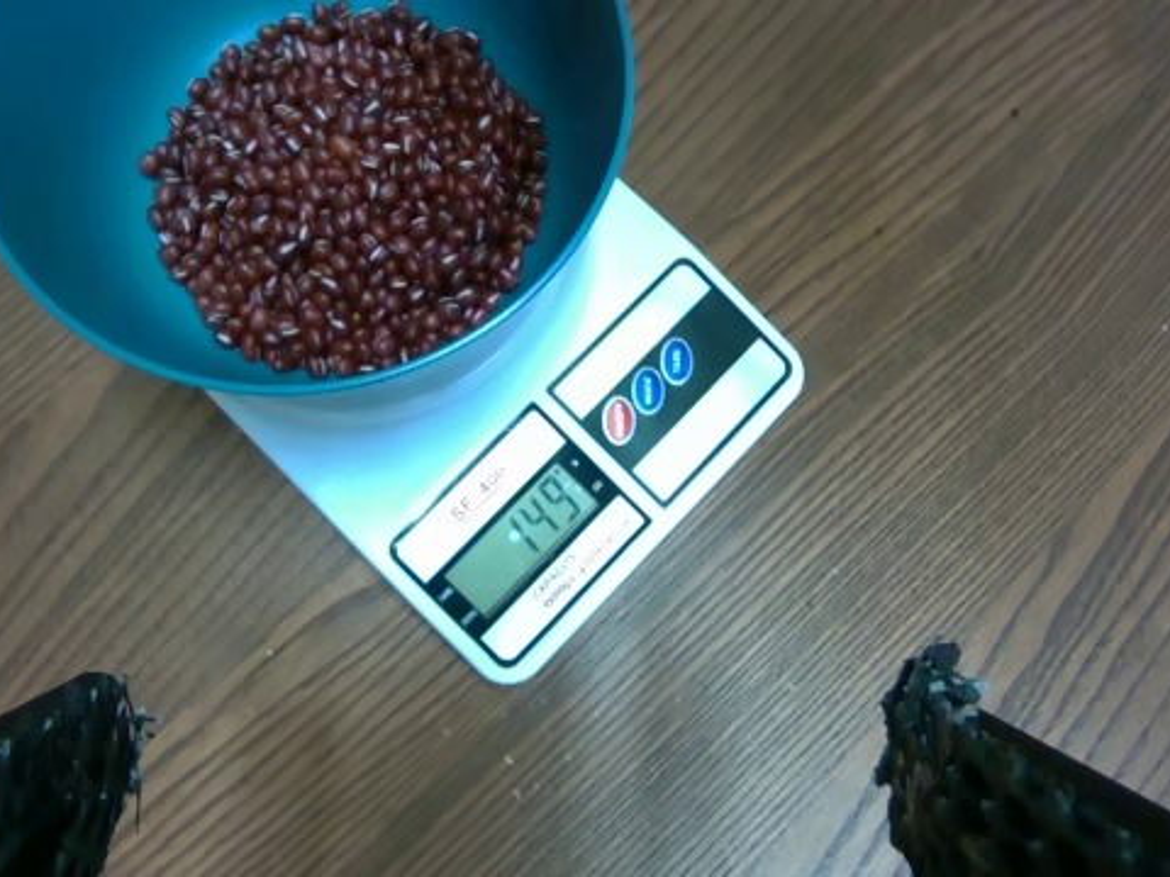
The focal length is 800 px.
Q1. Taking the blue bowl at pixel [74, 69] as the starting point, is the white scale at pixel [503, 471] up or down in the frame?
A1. down

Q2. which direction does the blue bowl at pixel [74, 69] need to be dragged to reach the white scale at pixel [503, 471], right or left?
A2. right

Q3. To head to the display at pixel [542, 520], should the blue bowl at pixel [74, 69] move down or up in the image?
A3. down

